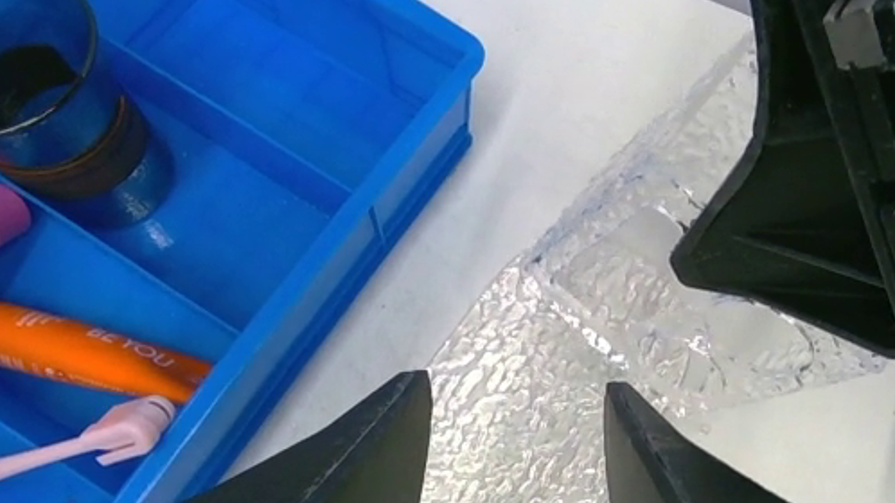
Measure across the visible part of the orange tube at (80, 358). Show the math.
Real span ≈ 2.8 cm
Endpoints: (74, 383), (89, 326)
Span in the image = √((89 - 74)² + (383 - 326)²) = 59 px
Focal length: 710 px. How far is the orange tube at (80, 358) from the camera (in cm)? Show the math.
Depth = focal length × real span / span in the image = 710 × 2.8 / 59 = 33.7 cm
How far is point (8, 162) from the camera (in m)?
0.291
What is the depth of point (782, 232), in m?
0.174
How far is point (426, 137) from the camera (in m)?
0.322
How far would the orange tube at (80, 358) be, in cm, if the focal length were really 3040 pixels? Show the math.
Depth = focal length × real span / span in the image = 3040 × 2.8 / 59 = 144.3 cm
